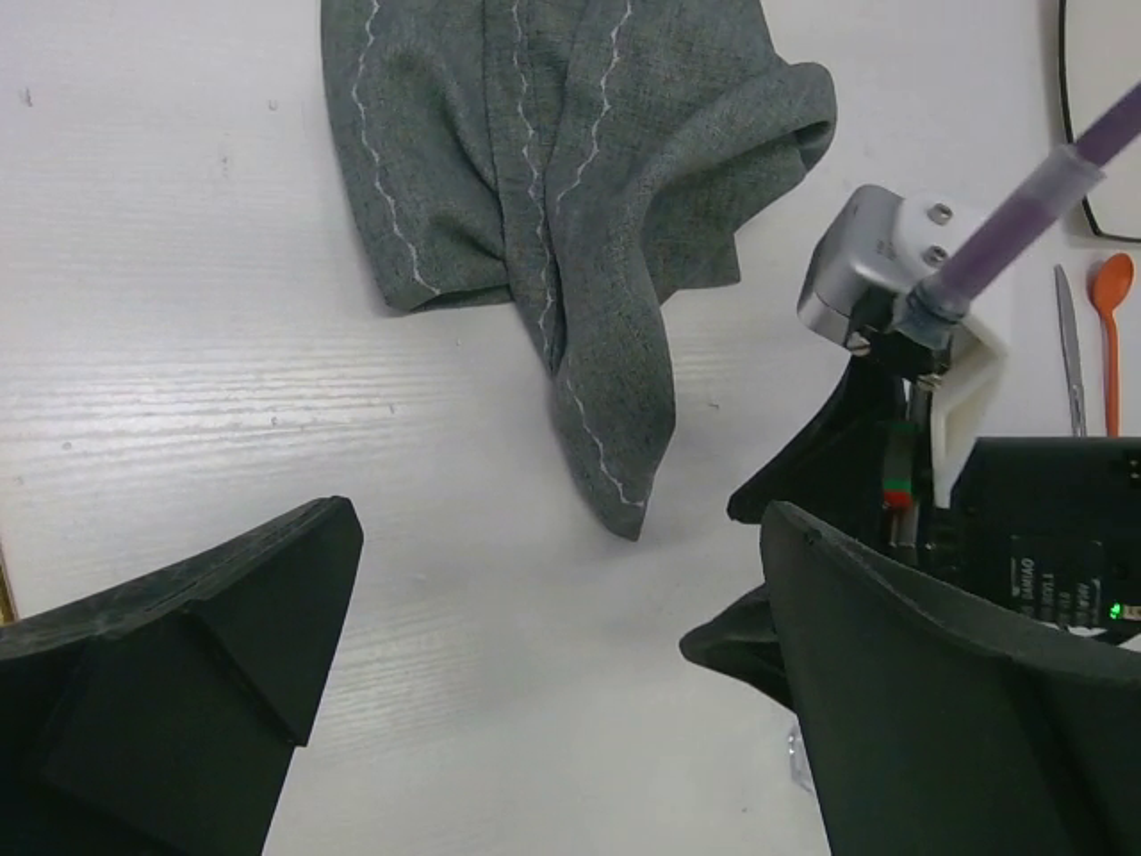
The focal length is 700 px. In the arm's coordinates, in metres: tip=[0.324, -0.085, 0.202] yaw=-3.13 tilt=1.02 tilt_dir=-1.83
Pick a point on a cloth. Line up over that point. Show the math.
Cloth: at (564, 159)
Spot straight below the gripper: (408, 496)
Gap right in the image ≈ 0.068 m
Gap up in the image ≈ 0.166 m
Image right, in the arm's axes = (cos(yaw), sin(yaw)) = (cos(-3.13), sin(-3.13)) = (-1.000, -0.012)
Image up, in the arm's axes = (-sin(yaw), cos(yaw)) = (0.012, -1.000)
Move = gap right × image right + gap up × image up = 0.068 × (-1.000, -0.012) + 0.166 × (0.012, -1.000) = (-0.066, -0.167) m
Goal = tip + move = (0.324, -0.085) + (-0.066, -0.167) = (0.258, -0.252) m
Distance to move = √((-0.066)² + (-0.167)²) = 0.180 m
Already lined up (within 0.02 m)? 0.180 ≥ 0.02, so no
